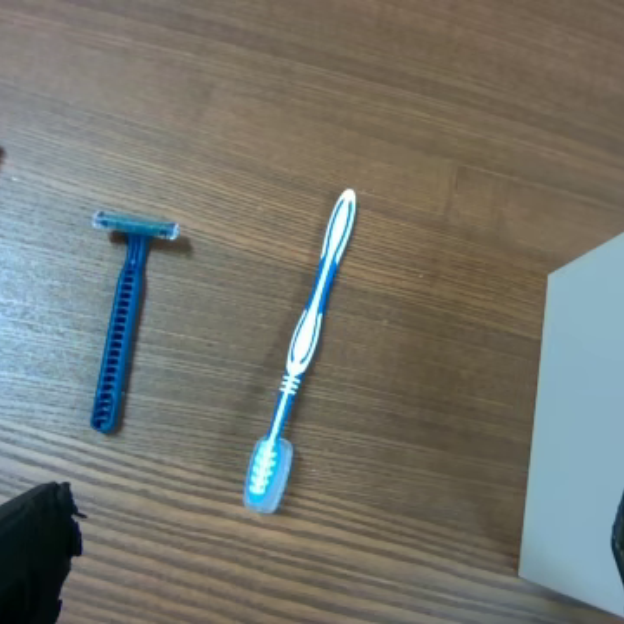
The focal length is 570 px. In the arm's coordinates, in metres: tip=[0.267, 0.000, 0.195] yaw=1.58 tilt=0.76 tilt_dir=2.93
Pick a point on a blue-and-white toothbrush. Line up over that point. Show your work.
Blue-and-white toothbrush: pixel (271, 460)
Spot straight below the gripper: (262, 486)
Offset right in the image ≈ 0.004 m
Offset up in the image ≈ 0.012 m
Image right, in the arm's axes = (cos(yaw), sin(yaw)) = (cos(1.58), sin(1.58)) = (-0.009, 1.000)
Image up, in the arm's axes = (-sin(yaw), cos(yaw)) = (-1.000, -0.009)
Move = offset right * image right + offset up * image up = 0.004 * (-0.009, 1.000) + 0.012 * (-1.000, -0.009) = (-0.012, 0.004) m
Goal = tip + move = (0.267, 0.000) + (-0.012, 0.004) = (0.255, 0.004) m
Length of the move = sqrt((-0.012)^2 + 0.004^2) = 0.013 m
Lined up before the move (within 0.02 m)? 0.013 < 0.02, so yes
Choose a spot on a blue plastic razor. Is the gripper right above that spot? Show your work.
Blue plastic razor: pixel (144, 231)
Spot straight below the gripper: (262, 486)
Offset right in the image ≈ -0.068 m
Offset up in the image ≈ 0.128 m
Image right, in the arm's axes = (cos(yaw), sin(yaw)) = (cos(1.58), sin(1.58)) = (-0.009, 1.000)
Image up, in the arm's axes = (-sin(yaw), cos(yaw)) = (-1.000, -0.009)
Move = offset right * image right + offset up * image up = -0.068 * (-0.009, 1.000) + 0.128 * (-1.000, -0.009) = (-0.127, -0.069) m
Goal = tip + move = (0.267, 0.000) + (-0.127, -0.069) = (0.140, -0.069) m
Length of the move = sqrt((-0.127)^2 + (-0.069)^2) = 0.145 m
Lined up (within 0.02 m)? 0.145 >= 0.02, so no
